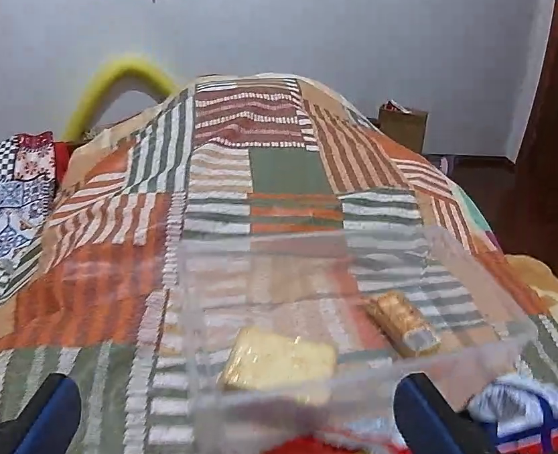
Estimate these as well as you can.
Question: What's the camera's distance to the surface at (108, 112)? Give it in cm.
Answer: ~143.8 centimetres

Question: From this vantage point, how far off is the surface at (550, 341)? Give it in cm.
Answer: ~34.5 centimetres

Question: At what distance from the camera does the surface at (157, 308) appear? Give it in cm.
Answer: ~35.6 centimetres

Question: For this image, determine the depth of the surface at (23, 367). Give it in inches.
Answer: ~10.8 inches

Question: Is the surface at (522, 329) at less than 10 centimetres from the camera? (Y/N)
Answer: N

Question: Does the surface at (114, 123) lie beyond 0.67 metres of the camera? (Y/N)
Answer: Y

